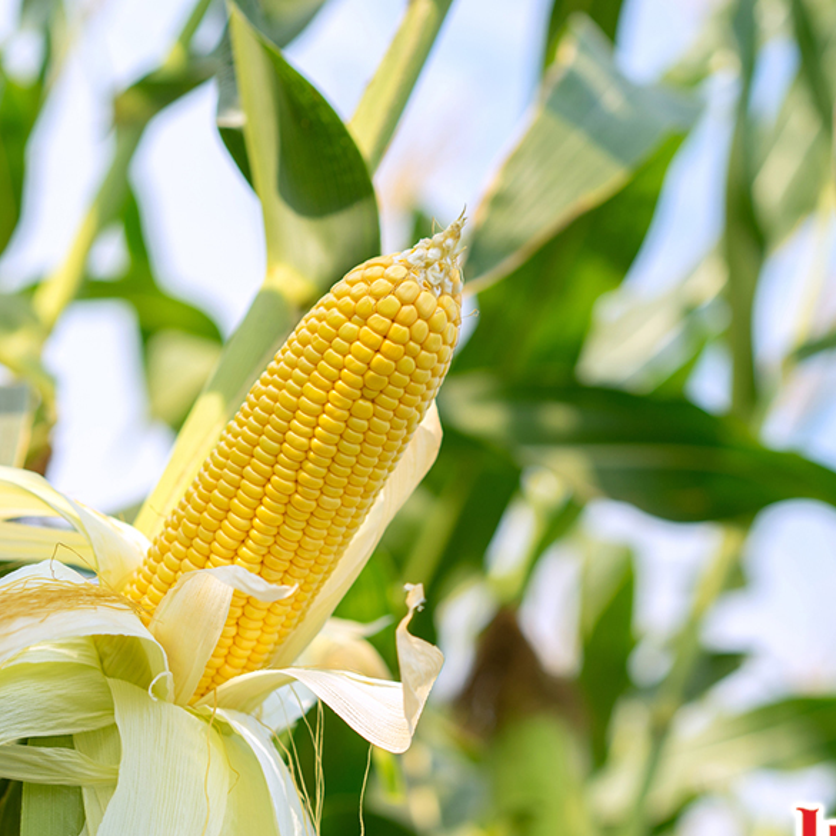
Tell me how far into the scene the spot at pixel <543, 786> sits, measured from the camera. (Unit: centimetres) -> 73.0 centimetres
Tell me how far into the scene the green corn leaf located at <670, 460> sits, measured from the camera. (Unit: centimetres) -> 60.5 centimetres
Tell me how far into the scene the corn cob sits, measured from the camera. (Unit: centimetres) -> 32.7 centimetres
